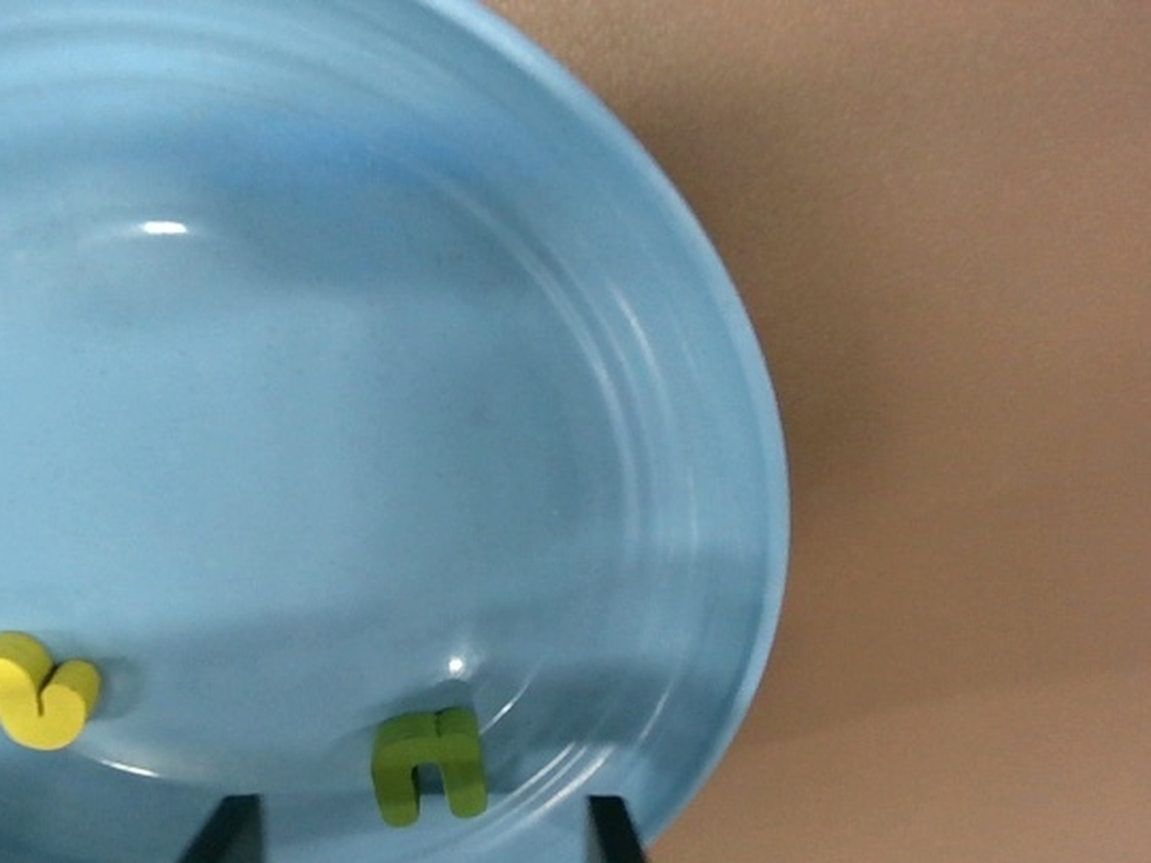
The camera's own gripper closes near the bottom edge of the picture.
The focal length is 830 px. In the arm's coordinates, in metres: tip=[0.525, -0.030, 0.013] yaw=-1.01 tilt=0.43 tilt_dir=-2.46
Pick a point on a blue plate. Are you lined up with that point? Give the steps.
Blue plate: at (271, 356)
Going straight down, the gripper lands at: (423, 811)
Gap right in the picture ≈ -0.020 m
Gap up in the picture ≈ 0.094 m
Picture right, in the arm's axes = (cos(yaw), sin(yaw)) = (cos(-1.01), sin(-1.01)) = (0.532, -0.847)
Picture up, in the arm's axes = (-sin(yaw), cos(yaw)) = (0.847, 0.532)
Move = gap right · picture right + gap up · picture up = -0.020 · (0.532, -0.847) + 0.094 · (0.847, 0.532) = (0.069, 0.067) m
Goal = tip + move = (0.525, -0.030) + (0.069, 0.067) = (0.594, 0.037) m
Length of the move = √(0.069² + 0.067²) = 0.096 m
Lined up (within 0.02 m)? 0.096 ≥ 0.02, so no
